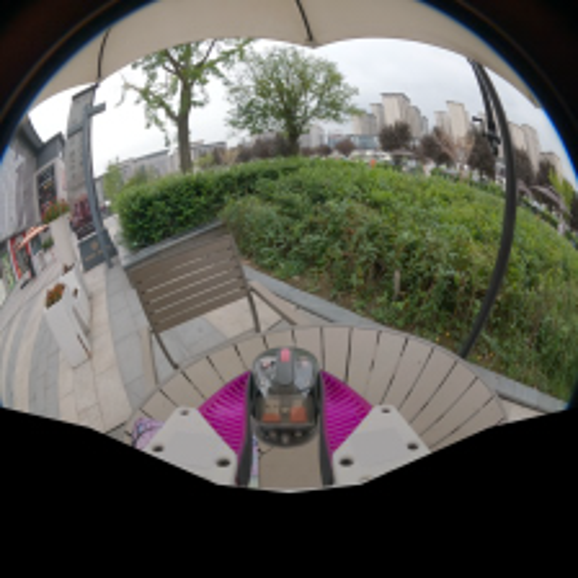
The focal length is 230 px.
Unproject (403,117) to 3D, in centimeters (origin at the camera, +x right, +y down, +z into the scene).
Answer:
(300.1, -447.3, 397.7)

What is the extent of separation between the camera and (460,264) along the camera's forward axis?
1.16 meters

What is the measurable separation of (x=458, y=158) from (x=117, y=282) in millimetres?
7223

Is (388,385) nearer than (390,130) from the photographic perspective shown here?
Yes

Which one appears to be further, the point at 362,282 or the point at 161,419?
the point at 362,282

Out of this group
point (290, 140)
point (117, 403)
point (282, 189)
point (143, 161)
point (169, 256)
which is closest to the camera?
point (169, 256)

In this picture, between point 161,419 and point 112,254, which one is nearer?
point 161,419

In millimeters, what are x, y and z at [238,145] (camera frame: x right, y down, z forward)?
(-1394, -3924, 5220)

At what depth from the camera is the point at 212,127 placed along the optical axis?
4.40 metres

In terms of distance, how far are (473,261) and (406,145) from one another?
17.011ft

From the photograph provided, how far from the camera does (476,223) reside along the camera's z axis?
143.5 centimetres

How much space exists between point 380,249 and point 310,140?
573.4 centimetres

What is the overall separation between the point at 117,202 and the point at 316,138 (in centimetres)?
576.0

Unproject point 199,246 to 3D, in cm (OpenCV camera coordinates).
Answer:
(-39.3, -18.4, 93.0)

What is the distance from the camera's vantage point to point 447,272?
3.951 feet

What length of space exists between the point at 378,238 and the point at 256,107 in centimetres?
523.8

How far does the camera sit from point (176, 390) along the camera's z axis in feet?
1.37

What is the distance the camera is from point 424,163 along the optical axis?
4191 millimetres

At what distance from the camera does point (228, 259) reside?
39.12 inches

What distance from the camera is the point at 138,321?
1890 mm

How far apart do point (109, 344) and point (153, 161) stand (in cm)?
460.2

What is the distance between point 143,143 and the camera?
3609 mm

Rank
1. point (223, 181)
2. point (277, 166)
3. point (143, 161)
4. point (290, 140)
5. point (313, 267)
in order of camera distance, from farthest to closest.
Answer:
point (290, 140) > point (143, 161) > point (277, 166) > point (223, 181) > point (313, 267)
